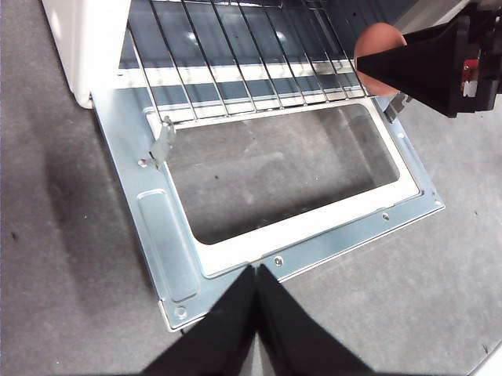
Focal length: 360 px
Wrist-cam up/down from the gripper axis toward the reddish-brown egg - up
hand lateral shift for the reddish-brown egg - right by 9.8 centimeters
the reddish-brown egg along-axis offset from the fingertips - 20.7 centimeters
